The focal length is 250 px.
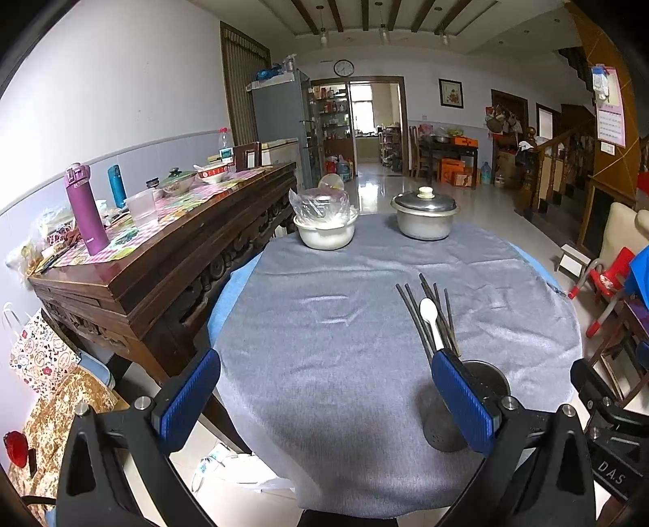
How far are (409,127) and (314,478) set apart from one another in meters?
5.077

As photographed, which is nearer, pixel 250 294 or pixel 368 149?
pixel 250 294

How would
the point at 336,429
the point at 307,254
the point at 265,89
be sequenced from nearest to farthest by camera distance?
the point at 336,429 < the point at 307,254 < the point at 265,89

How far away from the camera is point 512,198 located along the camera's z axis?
10.283ft

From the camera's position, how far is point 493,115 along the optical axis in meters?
3.239

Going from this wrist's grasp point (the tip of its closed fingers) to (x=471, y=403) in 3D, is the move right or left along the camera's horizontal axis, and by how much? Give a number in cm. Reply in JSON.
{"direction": "right", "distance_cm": 5.5}

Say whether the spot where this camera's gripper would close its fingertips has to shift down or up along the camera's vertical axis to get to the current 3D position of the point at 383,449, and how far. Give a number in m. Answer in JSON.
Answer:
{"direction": "down", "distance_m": 0.177}

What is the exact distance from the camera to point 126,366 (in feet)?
3.525

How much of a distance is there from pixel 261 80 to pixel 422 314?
10.781 ft

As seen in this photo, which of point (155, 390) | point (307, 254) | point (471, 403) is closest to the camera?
point (471, 403)

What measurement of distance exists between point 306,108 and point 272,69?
0.753 m

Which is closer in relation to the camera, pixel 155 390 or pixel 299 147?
pixel 155 390

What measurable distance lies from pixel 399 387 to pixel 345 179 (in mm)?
4333

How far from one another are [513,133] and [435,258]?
534.3 centimetres

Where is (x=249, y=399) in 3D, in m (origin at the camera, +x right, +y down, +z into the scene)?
(-0.111, 0.181, 0.328)

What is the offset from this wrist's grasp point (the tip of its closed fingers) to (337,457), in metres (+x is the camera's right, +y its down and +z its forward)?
(0.017, 0.186, 0.117)

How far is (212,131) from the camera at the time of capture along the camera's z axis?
187.7cm

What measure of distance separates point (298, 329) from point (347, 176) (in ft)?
13.948

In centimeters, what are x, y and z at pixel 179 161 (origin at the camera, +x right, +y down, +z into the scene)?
(-110.8, -89.2, 151.8)

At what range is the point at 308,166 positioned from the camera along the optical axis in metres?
2.850

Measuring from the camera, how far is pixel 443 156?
3.730m

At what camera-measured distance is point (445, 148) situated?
3.420m

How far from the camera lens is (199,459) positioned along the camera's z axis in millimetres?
695

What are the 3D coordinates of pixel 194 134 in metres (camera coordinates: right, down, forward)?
(-1.093, -1.215, 1.647)

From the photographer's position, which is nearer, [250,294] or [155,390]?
[250,294]

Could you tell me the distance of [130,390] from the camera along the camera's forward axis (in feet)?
3.170

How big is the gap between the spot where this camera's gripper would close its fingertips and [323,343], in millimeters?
293
